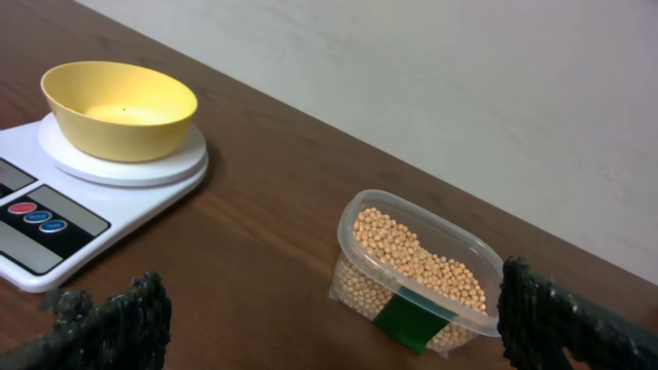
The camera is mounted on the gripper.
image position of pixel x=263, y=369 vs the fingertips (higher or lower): lower
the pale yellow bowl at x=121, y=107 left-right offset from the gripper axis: left 211 mm
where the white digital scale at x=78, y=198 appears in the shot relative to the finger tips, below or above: above
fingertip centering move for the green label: right 66 mm, down 143 mm
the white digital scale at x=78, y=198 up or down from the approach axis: down
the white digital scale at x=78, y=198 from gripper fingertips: 259 mm
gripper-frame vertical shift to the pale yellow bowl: up 1 mm
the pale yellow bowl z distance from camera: 339 mm
